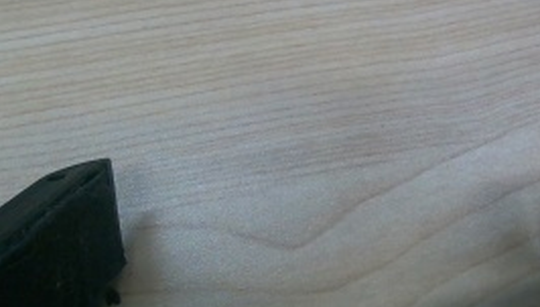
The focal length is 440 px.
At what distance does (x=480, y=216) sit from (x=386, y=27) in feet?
0.23

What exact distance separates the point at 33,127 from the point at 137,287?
0.193ft

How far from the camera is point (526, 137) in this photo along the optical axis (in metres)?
0.13

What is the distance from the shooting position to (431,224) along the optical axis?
123 mm

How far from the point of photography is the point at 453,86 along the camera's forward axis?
0.460 ft

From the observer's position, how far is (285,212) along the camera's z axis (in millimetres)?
125

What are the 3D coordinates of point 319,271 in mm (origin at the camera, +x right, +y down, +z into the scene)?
(14, 32, 118)

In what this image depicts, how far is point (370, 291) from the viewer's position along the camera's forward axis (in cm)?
11.6

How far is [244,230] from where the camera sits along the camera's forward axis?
0.12 meters

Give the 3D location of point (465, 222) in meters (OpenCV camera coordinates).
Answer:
(0.056, 0.020, 0.123)

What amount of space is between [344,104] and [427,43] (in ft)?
0.12

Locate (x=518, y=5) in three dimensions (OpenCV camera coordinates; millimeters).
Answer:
(89, -53, 153)

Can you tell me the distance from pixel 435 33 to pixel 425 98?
2.6 cm

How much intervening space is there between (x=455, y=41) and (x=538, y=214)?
0.06 metres

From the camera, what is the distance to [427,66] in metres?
0.14

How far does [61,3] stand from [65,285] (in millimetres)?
114

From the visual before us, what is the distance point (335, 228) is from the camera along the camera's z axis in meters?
0.12

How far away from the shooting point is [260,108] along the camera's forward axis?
13.7cm
